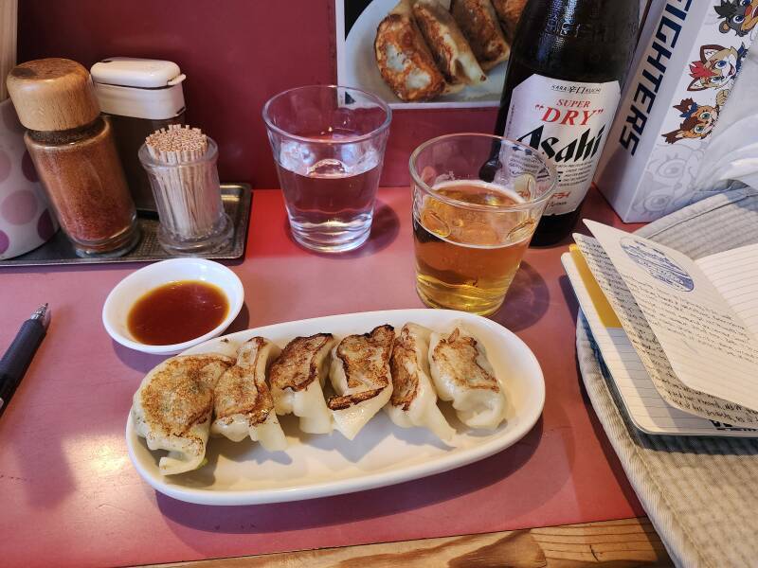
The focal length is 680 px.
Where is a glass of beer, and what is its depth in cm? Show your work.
Pixel: (475, 217)
Opposite edges: (454, 308), (492, 135)
Size in the image = √((492 − 454)² + (308 − 135)²) = 177 px
Physical size ≈ 10.2 cm
Distance from the camera = focal length × physical size ÷ size in the image = 680 × 10.2 ÷ 177 = 39.2 cm
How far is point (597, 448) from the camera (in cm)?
34.2
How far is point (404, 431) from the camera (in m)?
0.34
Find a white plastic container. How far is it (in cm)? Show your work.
Pixel: (137, 110)
Opposite edges: (137, 59), (143, 210)
Size in the image = √((143 − 137)² + (210 − 59)²) = 151 px
Physical size ≈ 9.0 cm
Distance from the camera = focal length × physical size ÷ size in the image = 680 × 9.0 ÷ 151 = 40.5 cm
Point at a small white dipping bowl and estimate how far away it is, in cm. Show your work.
Pixel: (163, 277)
Opposite edges: (102, 317), (239, 279)
Size in the image = √((239 − 102)² + (317 − 279)²) = 142 px
Physical size ≈ 8.2 cm
Distance from the camera = focal length × physical size ÷ size in the image = 680 × 8.2 ÷ 142 = 39.3 cm
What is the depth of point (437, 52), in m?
0.44
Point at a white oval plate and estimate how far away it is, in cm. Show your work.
Pixel: (370, 445)
Opposite edges: (146, 479), (541, 377)
Size in the image = √((541 − 146)² + (479 − 377)²) = 408 px
Physical size ≈ 19.5 cm
Distance from the camera = focal length × physical size ÷ size in the image = 680 × 19.5 ÷ 408 = 32.5 cm
